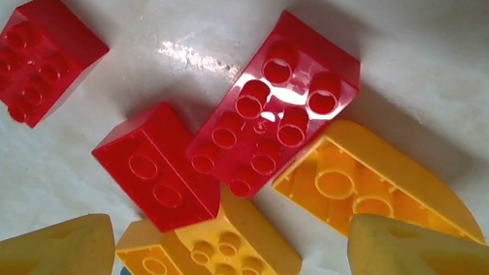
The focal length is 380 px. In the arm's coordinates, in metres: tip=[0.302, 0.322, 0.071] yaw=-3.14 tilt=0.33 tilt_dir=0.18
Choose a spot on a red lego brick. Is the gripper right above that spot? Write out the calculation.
Red lego brick: at (299, 81)
Going straight down, the gripper lands at: (270, 136)
Error right in the image ≈ 0.008 m
Error up in the image ≈ 0.022 m
Image right, in the arm's axes = (cos(yaw), sin(yaw)) = (cos(-3.14), sin(-3.14)) = (-1.000, -0.002)
Image up, in the arm's axes = (-sin(yaw), cos(yaw)) = (0.002, -1.000)
Move = error right × image right + error up × image up = 0.008 × (-1.000, -0.002) + 0.022 × (0.002, -1.000) = (-0.008, -0.022) m
New position = tip + move = (0.302, 0.322) + (-0.008, -0.022) = (0.294, 0.300) m
Distance to move = √((-0.008)² + (-0.022)²) = 0.023 m
Lined up (within 0.02 m)? 0.023 ≥ 0.02, so no
